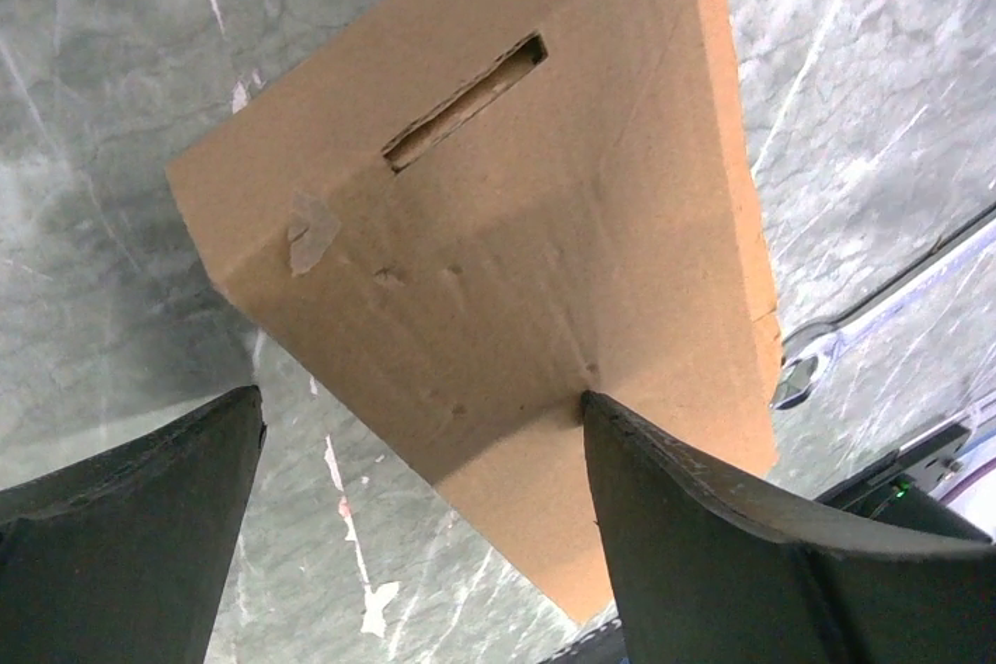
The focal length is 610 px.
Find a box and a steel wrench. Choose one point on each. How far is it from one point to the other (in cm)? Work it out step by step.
Box: at (469, 207), depth ≈ 10.1 cm
Steel wrench: at (819, 341), depth ≈ 27.9 cm
Offset across the image ≈ 17.2 cm
Depth offset = 27.9 - 10.1 = 17.8 cm
Straight-line distance = √(offset across the image² + depth offset²) = √(17.2² + 17.8²) = 24.8 cm
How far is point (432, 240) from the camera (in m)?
0.102
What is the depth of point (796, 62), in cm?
19.0
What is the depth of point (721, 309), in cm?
14.8
